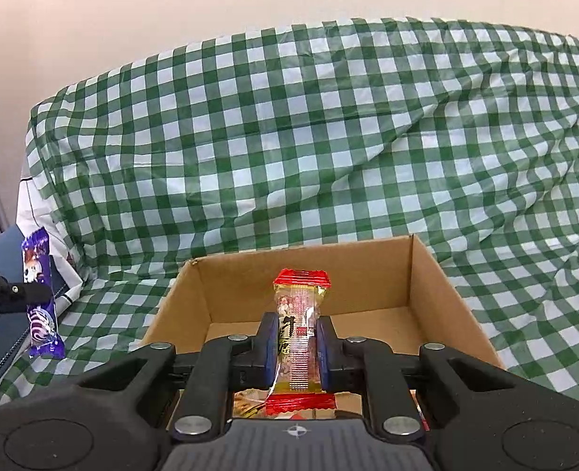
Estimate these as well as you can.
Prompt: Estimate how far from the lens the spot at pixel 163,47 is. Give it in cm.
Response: 71.3 cm

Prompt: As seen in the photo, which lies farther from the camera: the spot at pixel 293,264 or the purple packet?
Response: the spot at pixel 293,264

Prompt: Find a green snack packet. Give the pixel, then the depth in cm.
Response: I don't see a green snack packet.

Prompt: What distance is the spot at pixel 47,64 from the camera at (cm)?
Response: 71.8 cm

